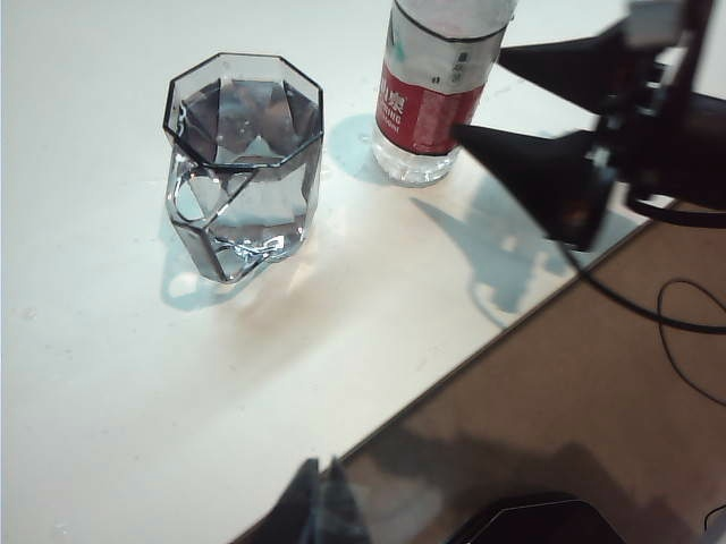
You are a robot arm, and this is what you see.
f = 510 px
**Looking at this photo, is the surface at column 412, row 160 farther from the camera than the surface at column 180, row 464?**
yes

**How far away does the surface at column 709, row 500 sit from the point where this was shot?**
0.935m

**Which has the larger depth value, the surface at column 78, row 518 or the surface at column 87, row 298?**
the surface at column 87, row 298

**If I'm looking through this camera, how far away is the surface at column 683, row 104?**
0.264m

